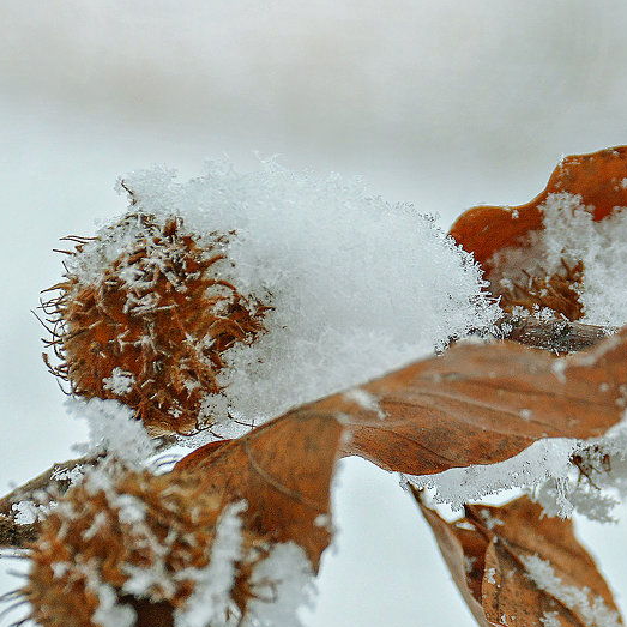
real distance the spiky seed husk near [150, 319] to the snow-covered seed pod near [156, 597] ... 2.9 centimetres
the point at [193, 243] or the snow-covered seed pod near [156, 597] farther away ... the point at [193, 243]
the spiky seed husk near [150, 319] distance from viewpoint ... 11.1 centimetres
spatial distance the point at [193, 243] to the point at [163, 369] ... 1.3 centimetres
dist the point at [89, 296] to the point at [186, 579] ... 3.1 centimetres
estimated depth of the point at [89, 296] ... 11.1 centimetres
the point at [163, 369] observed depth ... 11.3 centimetres
